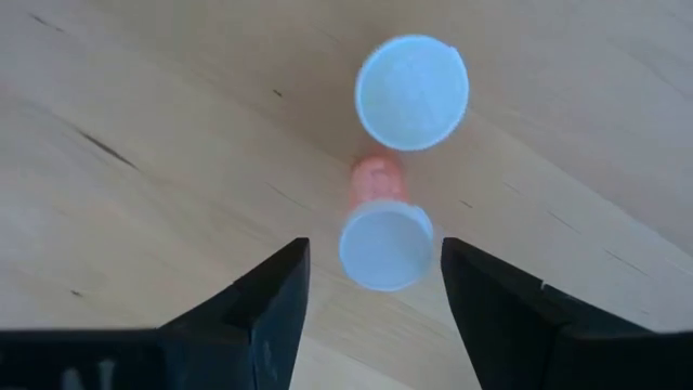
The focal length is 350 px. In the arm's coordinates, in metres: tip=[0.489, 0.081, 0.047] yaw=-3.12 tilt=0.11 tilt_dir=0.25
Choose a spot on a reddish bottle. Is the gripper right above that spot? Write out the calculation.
Reddish bottle: pixel (386, 248)
Where the gripper would land: (378, 250)
Offset right in the image: about 0.001 m
Offset up in the image: about 0.012 m
Image right, in the arm's axes = (cos(yaw), sin(yaw)) = (cos(-3.12), sin(-3.12)) = (-1.000, -0.022)
Image up, in the arm's axes = (-sin(yaw), cos(yaw)) = (0.022, -1.000)
Move = offset right * image right + offset up * image up = 0.001 * (-1.000, -0.022) + 0.012 * (0.022, -1.000) = (-0.001, -0.012) m
New position = tip + move = (0.489, 0.081) + (-0.001, -0.012) = (0.488, 0.069) m
Length of the move = sqrt((-0.001)^2 + (-0.012)^2) = 0.012 m
Lined up (within 0.02 m)? 0.012 < 0.02, so yes
